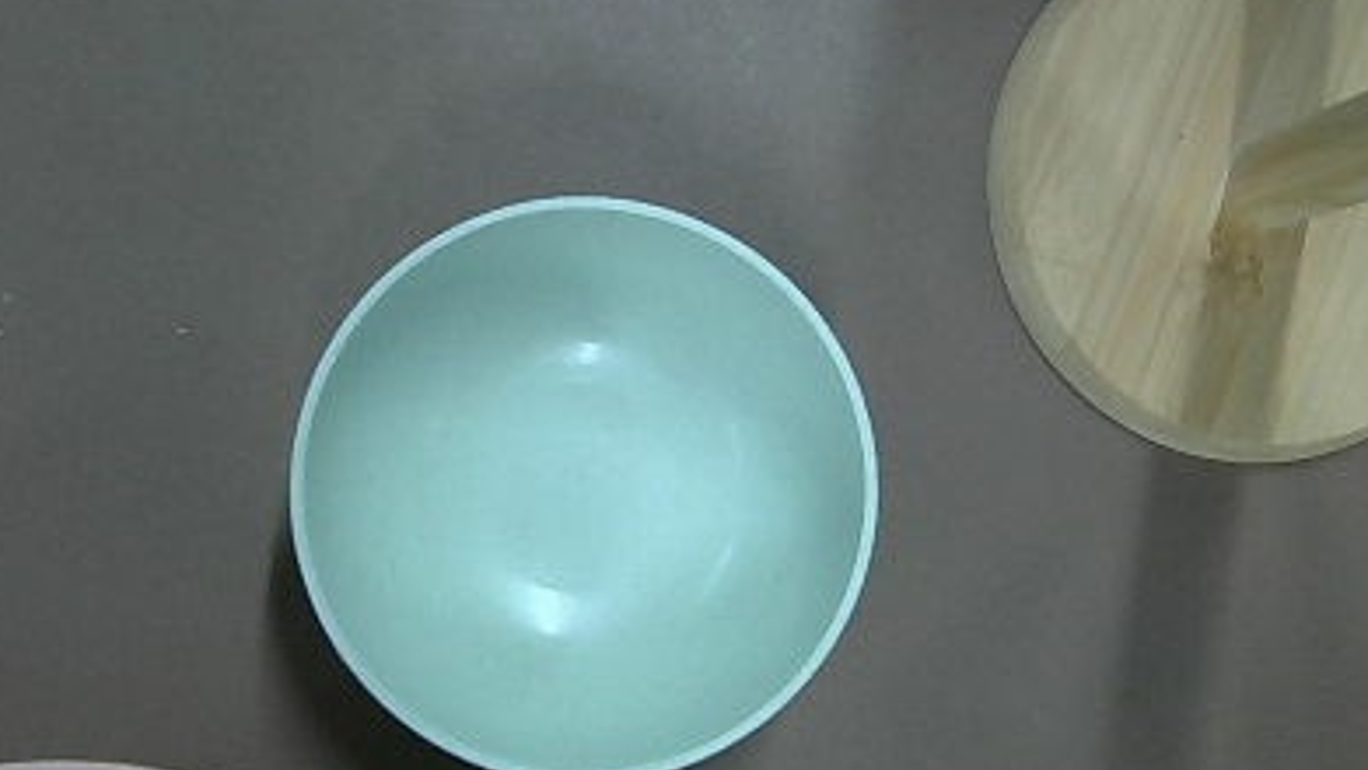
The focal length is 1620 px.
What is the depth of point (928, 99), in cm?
43.7
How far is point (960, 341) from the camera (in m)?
0.437
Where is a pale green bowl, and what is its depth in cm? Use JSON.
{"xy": [589, 484], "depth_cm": 41.7}
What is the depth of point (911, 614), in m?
0.433
